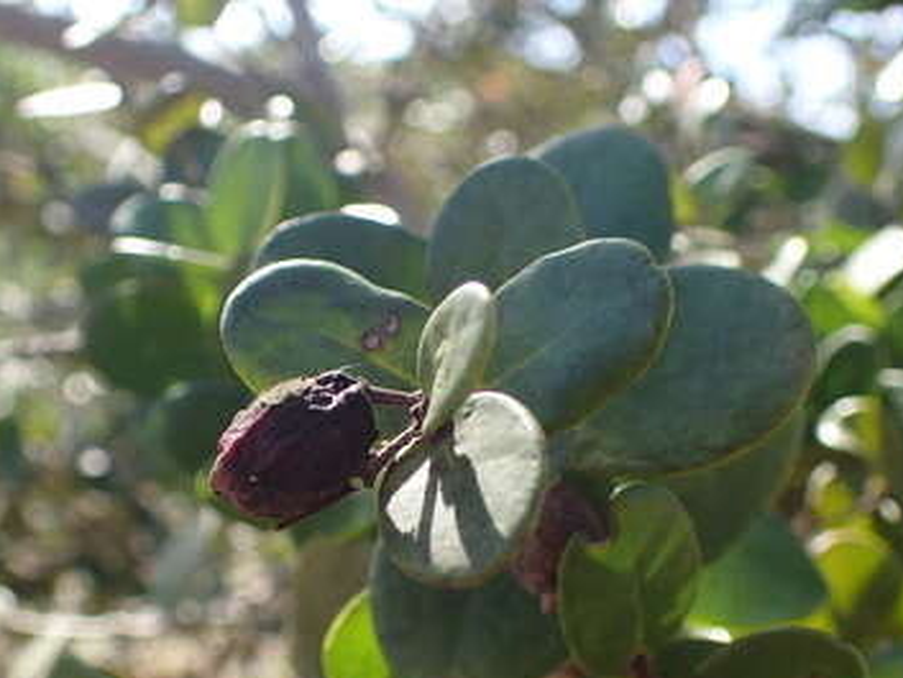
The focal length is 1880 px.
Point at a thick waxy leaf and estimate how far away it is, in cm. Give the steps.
Location: (704, 379)
Endpoints: (602, 472), (791, 300)
Size in pixels = √((791 − 602)² + (472 − 300)²) = 256 px
Real size ≈ 3.0 cm
Depth = focal length × real size ÷ size in pixels = 1880 × 3.0 ÷ 256 = 22.0 cm
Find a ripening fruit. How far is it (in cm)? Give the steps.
Location: (295, 449)
Endpoints: (223, 497), (367, 395)
Size in pixels = √((367 − 223)² + (497 − 395)²) = 176 px
Real size ≈ 1.9 cm
Depth = focal length × real size ÷ size in pixels = 1880 × 1.9 ÷ 176 = 20.3 cm
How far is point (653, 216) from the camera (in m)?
0.27
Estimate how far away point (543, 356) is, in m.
0.21
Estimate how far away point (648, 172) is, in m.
0.27
